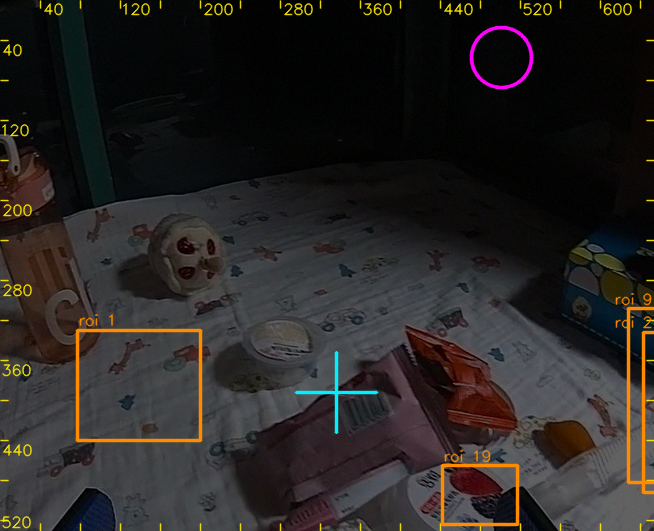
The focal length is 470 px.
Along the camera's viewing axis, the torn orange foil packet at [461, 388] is 30.4 centimetres out.
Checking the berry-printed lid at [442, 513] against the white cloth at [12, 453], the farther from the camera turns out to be the white cloth.
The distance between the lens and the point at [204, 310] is 48.3 centimetres.
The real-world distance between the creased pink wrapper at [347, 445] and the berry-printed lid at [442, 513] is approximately 7.0 centimetres.
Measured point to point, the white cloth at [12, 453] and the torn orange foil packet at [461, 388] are 36.6 centimetres apart.
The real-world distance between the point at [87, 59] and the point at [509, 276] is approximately 60.3 centimetres.
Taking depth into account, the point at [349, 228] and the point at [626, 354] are 39.1 centimetres apart.
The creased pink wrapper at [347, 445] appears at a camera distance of 25.8 centimetres.
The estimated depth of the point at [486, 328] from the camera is 45.1 centimetres.
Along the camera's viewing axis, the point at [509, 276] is 53.9 centimetres out.
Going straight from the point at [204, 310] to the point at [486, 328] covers 29.2 centimetres.
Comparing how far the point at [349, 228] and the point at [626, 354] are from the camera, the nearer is the point at [626, 354].
